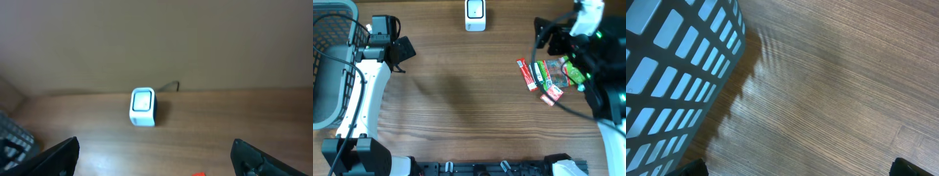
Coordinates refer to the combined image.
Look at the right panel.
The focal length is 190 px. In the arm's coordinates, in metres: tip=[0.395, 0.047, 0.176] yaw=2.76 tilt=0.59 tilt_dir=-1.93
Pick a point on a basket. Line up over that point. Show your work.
Basket: at (668, 68)
Where the gripper would land: (801, 141)
Error right in the image ~ -0.101 m
Error up in the image ~ 0.065 m
Image right, in the arm's axes = (cos(yaw), sin(yaw)) = (cos(2.76), sin(2.76)) = (-0.928, 0.372)
Image up, in the arm's axes = (-sin(yaw), cos(yaw)) = (-0.372, -0.928)
Move = error right * image right + error up * image up = -0.101 * (-0.928, 0.372) + 0.065 * (-0.372, -0.928) = (0.070, -0.098) m
New position = tip + move = (0.395, 0.047) + (0.070, -0.098) = (0.465, -0.051) m
Length of the move = sqrt(0.070**2 + (-0.098)**2) = 0.120 m
Lined up before moving (within 0.02 m)? 0.120 >= 0.02, so no
